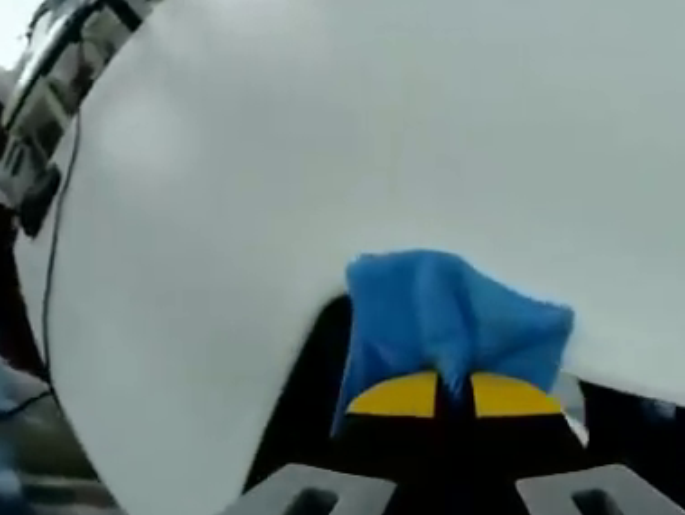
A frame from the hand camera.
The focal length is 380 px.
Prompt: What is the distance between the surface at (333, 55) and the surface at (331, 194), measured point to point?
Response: Somewhere around 108 mm.

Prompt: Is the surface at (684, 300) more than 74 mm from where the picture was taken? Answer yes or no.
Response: Yes.

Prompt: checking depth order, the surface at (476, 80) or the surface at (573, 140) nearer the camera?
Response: The closer one is the surface at (573, 140).

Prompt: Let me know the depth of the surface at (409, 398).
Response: The surface at (409, 398) sits about 94 mm away.

